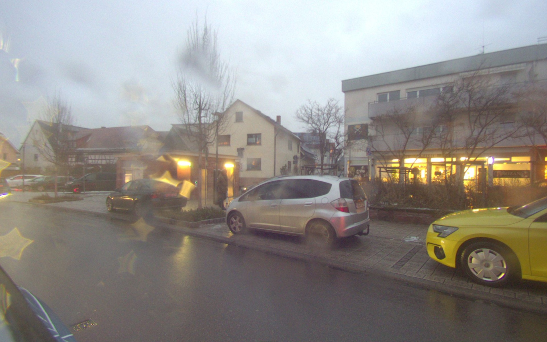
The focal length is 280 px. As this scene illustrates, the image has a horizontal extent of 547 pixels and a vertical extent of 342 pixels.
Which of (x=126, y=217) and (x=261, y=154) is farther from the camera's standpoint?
(x=261, y=154)

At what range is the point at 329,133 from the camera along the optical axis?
12.6m

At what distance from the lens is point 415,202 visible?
9.65 metres

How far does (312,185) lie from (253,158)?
23.9 m

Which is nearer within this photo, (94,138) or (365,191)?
(365,191)

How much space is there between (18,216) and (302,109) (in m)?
12.1

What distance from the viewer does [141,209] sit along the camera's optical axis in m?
10.5

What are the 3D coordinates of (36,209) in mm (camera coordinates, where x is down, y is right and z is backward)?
(1947, -11728, -14332)

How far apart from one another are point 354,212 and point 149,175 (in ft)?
50.9

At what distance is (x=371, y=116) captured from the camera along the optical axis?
2406 cm

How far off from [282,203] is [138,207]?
268 inches

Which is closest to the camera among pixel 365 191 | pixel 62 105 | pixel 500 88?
pixel 365 191

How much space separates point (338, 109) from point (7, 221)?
41.6 ft

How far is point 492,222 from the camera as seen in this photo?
391 centimetres

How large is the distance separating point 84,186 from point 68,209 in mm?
12238

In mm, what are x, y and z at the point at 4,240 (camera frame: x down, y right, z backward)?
(1617, -6204, -6669)

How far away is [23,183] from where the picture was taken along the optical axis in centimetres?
2726

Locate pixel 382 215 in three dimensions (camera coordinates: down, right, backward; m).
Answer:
(1.41, 3.59, -9.02)

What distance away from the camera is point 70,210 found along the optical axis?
1386 centimetres

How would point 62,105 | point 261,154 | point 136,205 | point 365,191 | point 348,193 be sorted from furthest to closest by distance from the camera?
point 261,154 > point 62,105 > point 136,205 > point 365,191 > point 348,193

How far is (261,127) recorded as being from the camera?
1219 inches

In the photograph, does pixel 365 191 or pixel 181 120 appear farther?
pixel 181 120

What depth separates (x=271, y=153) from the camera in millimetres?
30414
